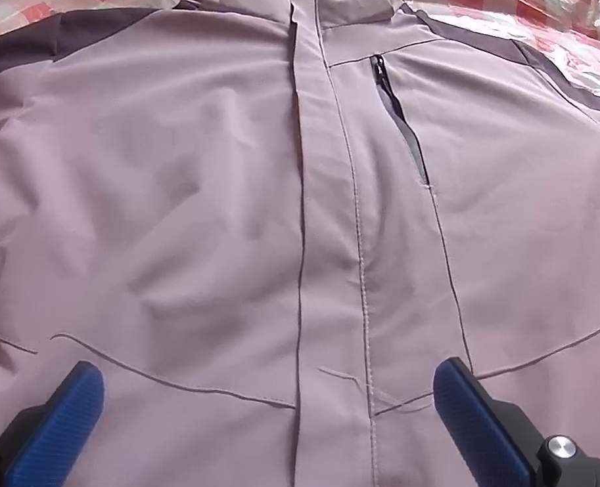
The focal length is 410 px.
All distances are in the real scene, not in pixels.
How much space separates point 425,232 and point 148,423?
0.149 metres

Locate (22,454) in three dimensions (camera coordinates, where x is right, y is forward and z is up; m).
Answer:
(-0.056, 0.060, -0.043)

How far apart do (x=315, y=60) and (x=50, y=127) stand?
201mm

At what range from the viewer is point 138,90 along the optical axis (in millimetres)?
259

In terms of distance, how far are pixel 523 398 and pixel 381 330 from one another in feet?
0.224

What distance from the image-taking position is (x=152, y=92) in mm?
259

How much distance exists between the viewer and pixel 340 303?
0.563 feet

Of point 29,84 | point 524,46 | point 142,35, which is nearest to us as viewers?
point 29,84

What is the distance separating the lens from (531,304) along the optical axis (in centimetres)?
16.6

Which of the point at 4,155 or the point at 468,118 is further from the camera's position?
the point at 468,118

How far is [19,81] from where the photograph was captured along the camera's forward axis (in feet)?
0.773

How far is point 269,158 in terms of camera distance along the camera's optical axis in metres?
0.223

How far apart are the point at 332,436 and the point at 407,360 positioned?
0.139 ft

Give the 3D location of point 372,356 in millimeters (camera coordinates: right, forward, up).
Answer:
(29, 154, -44)

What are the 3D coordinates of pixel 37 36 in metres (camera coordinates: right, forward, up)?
(-0.220, 0.260, 0.181)

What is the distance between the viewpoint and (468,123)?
0.251m

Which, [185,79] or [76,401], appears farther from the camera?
[185,79]

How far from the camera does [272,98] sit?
0.263m

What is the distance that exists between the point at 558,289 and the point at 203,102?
0.239 meters

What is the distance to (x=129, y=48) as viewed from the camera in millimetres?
280

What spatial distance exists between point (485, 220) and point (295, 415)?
5.40 inches

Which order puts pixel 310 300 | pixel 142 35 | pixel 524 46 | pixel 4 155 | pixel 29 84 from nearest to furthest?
pixel 310 300, pixel 4 155, pixel 29 84, pixel 142 35, pixel 524 46

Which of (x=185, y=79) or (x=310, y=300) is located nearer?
(x=310, y=300)
